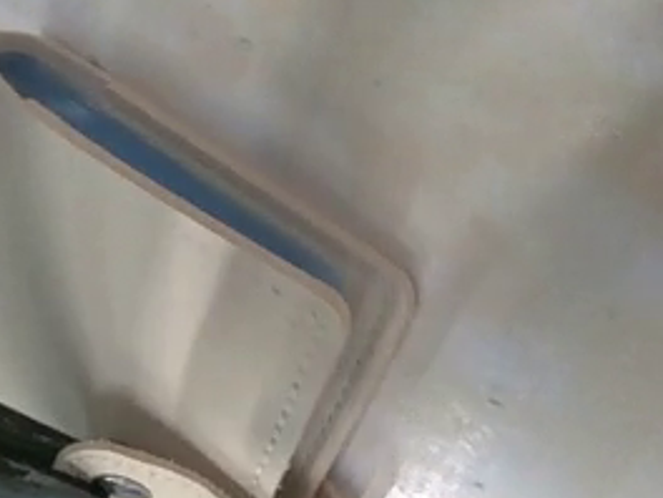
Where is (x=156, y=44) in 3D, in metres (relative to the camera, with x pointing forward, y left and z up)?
(0.162, 0.026, 0.030)

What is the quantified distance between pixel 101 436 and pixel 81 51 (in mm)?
61

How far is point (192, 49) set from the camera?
159 mm

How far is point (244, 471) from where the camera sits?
0.160 meters

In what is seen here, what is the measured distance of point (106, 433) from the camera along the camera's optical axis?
0.556ft

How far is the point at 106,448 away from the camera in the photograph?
164 mm

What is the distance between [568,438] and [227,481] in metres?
0.050

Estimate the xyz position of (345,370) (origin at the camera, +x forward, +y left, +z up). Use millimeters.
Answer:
(152, -1, -17)

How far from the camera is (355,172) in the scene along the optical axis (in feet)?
0.500

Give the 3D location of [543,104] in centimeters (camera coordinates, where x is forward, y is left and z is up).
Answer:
(13.6, -2.4, 1.7)

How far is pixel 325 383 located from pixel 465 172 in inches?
1.32

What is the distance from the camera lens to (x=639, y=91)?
129 millimetres

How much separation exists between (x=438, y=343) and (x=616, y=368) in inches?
0.96

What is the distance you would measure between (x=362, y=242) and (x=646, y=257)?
3.8 centimetres

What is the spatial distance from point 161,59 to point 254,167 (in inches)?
0.83

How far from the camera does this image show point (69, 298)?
0.542ft

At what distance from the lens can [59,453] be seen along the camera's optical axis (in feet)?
0.540

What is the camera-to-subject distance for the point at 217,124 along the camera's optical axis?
0.162 m
